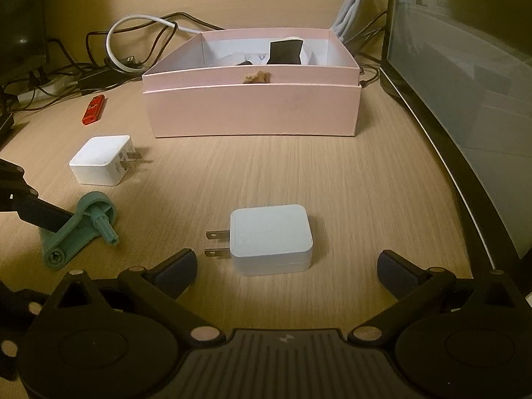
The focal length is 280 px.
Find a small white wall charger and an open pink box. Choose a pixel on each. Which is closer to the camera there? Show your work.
Small white wall charger: at (270, 239), depth: about 14.3 cm
Open pink box: at (253, 108), depth: about 23.6 cm
Comparison: 14.3 < 23.6
Closer to the camera: small white wall charger
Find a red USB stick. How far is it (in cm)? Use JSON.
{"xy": [94, 110], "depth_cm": 30.6}
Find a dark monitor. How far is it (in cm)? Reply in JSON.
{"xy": [482, 60], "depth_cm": 13.7}
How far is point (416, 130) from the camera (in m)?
0.270
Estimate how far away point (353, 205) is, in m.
0.191
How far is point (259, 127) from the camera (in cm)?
24.9
